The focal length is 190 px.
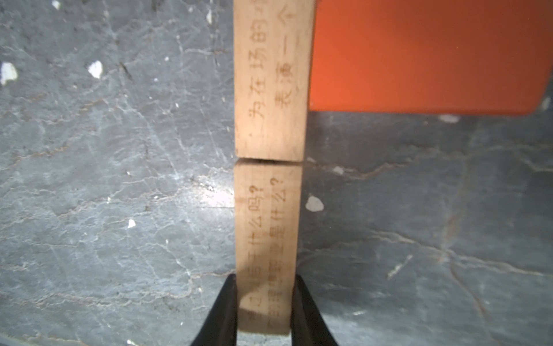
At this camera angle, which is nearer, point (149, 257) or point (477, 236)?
point (477, 236)

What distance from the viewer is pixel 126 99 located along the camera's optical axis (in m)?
0.09

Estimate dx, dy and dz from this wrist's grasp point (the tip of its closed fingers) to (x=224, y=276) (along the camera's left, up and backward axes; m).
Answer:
(0.023, -0.002, -0.010)

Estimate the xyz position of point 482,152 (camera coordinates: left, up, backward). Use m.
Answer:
(-0.078, 0.007, -0.069)

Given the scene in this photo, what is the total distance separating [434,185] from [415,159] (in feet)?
0.04

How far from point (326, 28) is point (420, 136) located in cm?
5.0

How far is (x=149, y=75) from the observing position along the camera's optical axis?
0.272 feet

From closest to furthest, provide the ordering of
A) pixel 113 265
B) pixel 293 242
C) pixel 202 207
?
1. pixel 293 242
2. pixel 202 207
3. pixel 113 265

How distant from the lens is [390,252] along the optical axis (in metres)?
0.09

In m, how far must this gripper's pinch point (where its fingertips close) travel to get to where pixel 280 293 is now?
0.01

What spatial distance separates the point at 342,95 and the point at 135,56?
0.09 metres

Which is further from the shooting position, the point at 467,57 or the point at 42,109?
the point at 42,109

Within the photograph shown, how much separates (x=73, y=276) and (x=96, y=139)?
0.310 ft

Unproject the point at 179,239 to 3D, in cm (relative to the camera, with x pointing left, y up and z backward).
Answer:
(4.6, -3.3, -10.3)

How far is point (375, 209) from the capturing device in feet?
0.27

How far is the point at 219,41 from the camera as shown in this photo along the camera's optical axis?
7.5 cm

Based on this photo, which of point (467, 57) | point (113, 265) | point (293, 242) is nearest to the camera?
point (467, 57)

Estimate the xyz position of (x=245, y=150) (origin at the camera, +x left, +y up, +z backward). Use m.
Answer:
(0.007, 0.007, -0.069)

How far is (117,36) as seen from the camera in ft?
0.27

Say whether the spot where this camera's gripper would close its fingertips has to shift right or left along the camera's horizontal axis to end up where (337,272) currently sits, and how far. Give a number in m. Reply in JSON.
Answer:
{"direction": "right", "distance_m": 0.033}

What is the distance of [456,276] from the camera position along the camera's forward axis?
82mm

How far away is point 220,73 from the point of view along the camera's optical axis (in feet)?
0.26

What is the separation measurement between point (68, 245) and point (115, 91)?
9.9cm

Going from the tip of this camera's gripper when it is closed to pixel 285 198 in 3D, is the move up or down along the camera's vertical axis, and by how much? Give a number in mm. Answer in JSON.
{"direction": "up", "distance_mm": 42}

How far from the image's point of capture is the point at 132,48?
0.266 ft

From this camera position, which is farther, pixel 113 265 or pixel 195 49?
pixel 113 265

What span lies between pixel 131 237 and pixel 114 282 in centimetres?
3.8
